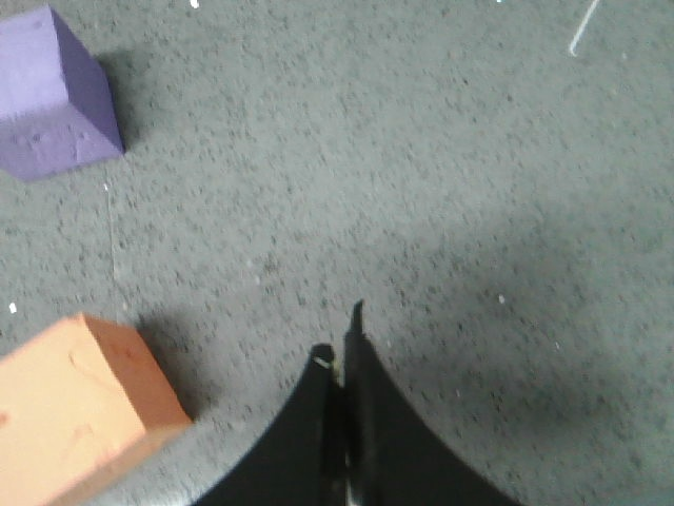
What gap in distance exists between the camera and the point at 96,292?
280 mm

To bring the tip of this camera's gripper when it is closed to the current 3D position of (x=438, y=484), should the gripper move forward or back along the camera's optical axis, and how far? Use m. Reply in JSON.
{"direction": "back", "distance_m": 0.052}

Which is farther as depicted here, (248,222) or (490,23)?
(490,23)

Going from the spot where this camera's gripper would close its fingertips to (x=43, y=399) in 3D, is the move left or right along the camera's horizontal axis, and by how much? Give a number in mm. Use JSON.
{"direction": "left", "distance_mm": 117}

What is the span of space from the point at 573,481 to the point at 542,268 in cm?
10.1

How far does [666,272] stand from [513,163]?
0.310 ft

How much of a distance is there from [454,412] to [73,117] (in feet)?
0.776

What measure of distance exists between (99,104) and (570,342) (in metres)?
0.277

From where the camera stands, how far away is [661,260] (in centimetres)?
27.1

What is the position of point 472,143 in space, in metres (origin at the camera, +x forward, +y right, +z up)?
(0.296, 0.079, 0.055)

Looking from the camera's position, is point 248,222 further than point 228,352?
Yes

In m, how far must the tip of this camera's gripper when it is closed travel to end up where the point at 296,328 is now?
0.155

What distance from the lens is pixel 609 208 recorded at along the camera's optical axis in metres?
0.281

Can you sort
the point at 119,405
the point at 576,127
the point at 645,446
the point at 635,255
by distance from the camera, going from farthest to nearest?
the point at 576,127 > the point at 635,255 > the point at 645,446 > the point at 119,405

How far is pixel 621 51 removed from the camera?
1.015 feet

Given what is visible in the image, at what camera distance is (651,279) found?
0.268 meters

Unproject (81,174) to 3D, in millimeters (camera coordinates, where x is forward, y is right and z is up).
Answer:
(301, -145, 38)

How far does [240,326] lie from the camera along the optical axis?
0.271m

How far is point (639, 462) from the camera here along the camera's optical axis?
9.58 inches

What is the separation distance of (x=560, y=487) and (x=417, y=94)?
218mm

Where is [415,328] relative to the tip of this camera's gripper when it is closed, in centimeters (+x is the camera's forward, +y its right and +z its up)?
(15.0, 3.9, -1.3)

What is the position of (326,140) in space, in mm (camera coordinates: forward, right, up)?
(301, -4, 58)

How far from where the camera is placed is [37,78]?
0.823 feet

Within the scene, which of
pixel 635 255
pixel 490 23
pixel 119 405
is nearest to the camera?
pixel 119 405

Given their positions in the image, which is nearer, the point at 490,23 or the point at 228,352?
the point at 228,352

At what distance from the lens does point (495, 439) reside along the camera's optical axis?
0.817 feet

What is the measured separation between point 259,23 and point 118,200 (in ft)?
0.459
